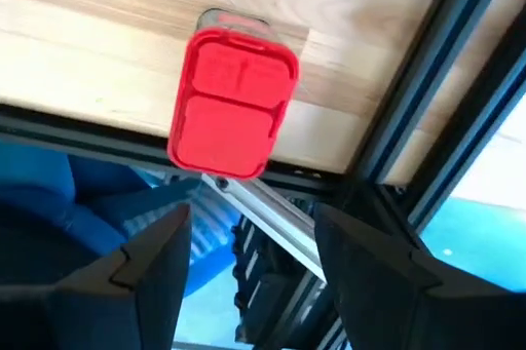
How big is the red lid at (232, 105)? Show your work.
Physical span: about 6.4 cm
Edges: (219, 175), (247, 35)
Span in the image = sqrt((247 - 219)^2 + (175 - 35)^2) = 143 px
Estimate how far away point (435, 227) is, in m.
0.291
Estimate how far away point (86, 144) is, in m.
0.243
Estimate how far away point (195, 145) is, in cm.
15.3
